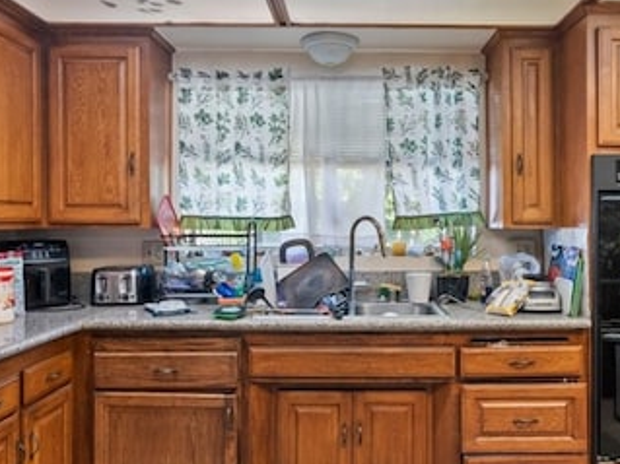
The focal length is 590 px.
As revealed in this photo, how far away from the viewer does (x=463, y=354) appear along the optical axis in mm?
2392

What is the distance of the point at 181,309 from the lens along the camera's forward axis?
267 cm

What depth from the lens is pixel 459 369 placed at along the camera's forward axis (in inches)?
94.4

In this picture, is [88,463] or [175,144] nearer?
[88,463]

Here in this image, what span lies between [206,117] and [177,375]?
1.39 m

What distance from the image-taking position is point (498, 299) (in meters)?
2.55

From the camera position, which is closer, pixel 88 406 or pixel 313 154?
pixel 88 406

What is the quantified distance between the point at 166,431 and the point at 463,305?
1.45 meters

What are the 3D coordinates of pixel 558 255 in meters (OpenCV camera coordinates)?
(1.17, 0.11, 2.68)

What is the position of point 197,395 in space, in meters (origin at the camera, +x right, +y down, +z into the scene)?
(-0.45, 0.66, 2.46)

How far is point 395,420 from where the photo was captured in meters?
2.49

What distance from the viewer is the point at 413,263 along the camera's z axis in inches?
122

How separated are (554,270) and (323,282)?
1100mm

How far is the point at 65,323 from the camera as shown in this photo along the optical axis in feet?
8.00

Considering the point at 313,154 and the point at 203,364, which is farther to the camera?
the point at 313,154

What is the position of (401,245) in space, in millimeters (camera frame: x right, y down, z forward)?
(490, 72, 3100)

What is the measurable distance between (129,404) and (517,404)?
1.58 m

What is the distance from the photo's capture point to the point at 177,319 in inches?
99.5

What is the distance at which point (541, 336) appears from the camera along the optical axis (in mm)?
2372

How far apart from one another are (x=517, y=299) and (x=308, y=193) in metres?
1.26

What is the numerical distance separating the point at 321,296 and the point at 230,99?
1.16 metres
